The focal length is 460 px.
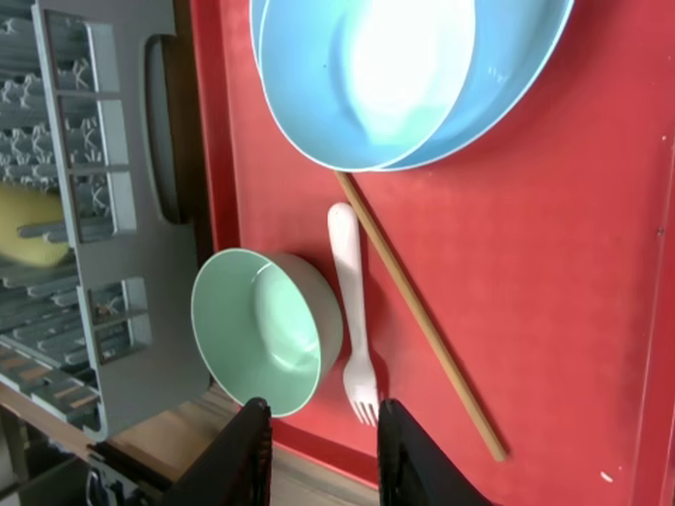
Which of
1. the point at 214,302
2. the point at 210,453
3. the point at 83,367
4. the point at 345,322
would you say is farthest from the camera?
the point at 83,367

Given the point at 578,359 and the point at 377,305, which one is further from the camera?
the point at 377,305

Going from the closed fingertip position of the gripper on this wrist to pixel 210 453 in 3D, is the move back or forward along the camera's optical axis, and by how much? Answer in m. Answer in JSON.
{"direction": "back", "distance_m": 0.027}

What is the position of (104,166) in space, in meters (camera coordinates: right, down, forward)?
(-0.171, -0.063, 0.328)

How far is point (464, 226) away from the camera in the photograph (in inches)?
10.22

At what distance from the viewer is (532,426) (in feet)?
0.860

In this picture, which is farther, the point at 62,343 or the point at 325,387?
the point at 62,343

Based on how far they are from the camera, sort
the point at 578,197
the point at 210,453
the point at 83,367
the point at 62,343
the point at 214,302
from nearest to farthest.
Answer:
the point at 210,453 → the point at 578,197 → the point at 214,302 → the point at 62,343 → the point at 83,367

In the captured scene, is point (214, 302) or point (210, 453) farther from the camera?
point (214, 302)

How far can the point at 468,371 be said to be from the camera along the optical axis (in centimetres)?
27.7

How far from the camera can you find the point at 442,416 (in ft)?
0.961

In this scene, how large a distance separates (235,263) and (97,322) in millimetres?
115

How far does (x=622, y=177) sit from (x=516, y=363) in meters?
0.111

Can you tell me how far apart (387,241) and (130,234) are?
7.83 inches

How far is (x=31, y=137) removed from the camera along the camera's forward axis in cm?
47.5

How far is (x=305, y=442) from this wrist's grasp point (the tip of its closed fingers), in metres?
0.290

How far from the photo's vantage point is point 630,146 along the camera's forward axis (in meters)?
0.209

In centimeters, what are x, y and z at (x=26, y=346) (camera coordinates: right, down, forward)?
(-36.3, 10.9, 51.7)

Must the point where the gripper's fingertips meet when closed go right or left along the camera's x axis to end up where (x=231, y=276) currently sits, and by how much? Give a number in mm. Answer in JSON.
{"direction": "left", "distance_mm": 75}

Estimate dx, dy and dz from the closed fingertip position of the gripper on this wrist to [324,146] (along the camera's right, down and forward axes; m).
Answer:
(-0.005, -0.095, 0.163)

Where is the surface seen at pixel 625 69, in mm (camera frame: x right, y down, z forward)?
(128, -82, 205)

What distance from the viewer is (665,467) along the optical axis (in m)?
0.216

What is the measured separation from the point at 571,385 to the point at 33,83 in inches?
20.55

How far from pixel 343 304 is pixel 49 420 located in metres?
0.604

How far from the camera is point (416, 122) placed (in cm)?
25.8

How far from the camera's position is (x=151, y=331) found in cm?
37.1

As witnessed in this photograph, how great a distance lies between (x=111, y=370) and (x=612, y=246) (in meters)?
0.343
